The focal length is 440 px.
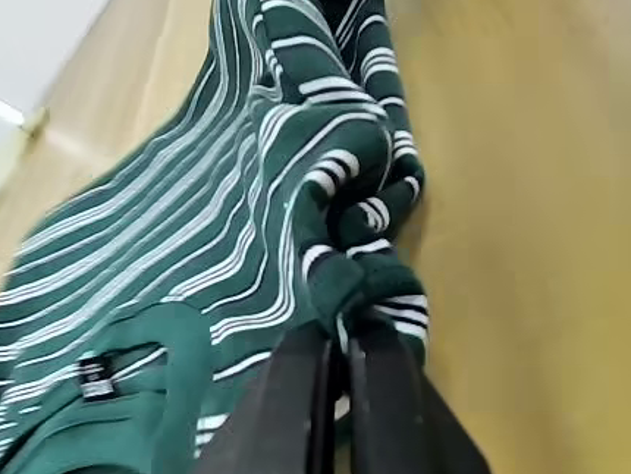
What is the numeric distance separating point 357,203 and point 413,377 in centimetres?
6.3

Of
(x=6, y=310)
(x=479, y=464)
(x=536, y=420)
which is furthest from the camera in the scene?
(x=6, y=310)

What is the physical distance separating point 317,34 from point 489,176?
0.236 feet

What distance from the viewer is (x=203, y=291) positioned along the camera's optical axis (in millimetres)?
178

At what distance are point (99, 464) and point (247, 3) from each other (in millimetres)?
191

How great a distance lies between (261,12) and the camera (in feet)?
0.53

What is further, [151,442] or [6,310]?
[6,310]

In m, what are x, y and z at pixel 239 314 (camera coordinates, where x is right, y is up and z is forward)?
(-0.026, -0.027, 0.154)

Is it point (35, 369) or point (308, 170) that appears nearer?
point (308, 170)

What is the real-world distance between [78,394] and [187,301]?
7.1 cm

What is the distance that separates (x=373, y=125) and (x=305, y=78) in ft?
0.10

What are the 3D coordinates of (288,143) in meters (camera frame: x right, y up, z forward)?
(-0.008, 0.027, 0.131)

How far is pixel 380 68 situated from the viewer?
171 mm

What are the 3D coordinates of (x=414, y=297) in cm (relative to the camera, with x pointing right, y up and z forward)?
(2.3, -1.4, 10.1)

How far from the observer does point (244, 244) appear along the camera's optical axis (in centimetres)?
17.2

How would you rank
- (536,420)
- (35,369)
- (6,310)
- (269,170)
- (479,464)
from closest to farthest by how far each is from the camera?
(479,464) → (536,420) → (269,170) → (35,369) → (6,310)

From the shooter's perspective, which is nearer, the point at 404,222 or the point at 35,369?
the point at 404,222

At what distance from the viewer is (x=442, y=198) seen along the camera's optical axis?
0.14m

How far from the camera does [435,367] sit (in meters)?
0.12

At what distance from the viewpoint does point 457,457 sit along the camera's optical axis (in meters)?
0.06

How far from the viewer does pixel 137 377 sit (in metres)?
0.18

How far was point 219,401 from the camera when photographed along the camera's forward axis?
0.466 ft

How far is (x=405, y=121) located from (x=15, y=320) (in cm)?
29.1
